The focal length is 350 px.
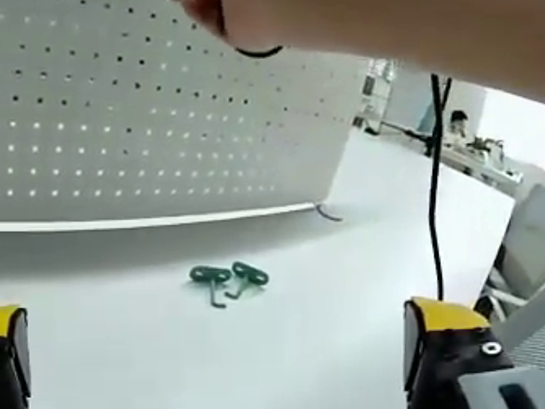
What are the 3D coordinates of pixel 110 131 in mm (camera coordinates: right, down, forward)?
(-173, -76, 335)

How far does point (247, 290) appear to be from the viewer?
0.381m

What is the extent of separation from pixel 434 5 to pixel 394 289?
1.442 feet

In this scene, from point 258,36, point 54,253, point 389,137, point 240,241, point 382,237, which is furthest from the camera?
point 389,137

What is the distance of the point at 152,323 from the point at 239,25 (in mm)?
256

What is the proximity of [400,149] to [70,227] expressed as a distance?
71.20 inches

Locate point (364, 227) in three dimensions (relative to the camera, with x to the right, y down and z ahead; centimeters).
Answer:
(17.9, 4.8, 65.5)

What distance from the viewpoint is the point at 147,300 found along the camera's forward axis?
31.1cm

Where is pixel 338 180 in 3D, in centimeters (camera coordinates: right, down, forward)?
(17.5, -6.1, 90.1)

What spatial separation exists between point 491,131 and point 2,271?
224.68 inches

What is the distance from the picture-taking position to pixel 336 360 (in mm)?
316

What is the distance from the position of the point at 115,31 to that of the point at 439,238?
73.0cm

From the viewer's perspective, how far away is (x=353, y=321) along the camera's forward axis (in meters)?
0.380

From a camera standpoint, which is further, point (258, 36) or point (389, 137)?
point (389, 137)

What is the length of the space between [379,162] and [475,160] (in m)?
2.346

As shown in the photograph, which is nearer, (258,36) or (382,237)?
(258,36)

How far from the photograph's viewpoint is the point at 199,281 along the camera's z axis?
368 mm

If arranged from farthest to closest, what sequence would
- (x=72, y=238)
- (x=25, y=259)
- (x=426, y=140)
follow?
(x=426, y=140), (x=72, y=238), (x=25, y=259)

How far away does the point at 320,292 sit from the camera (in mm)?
420

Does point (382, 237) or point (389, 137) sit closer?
point (382, 237)

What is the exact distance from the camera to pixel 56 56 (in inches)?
10.11

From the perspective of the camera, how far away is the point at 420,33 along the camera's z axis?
0.102 m

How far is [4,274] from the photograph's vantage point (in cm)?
25.1
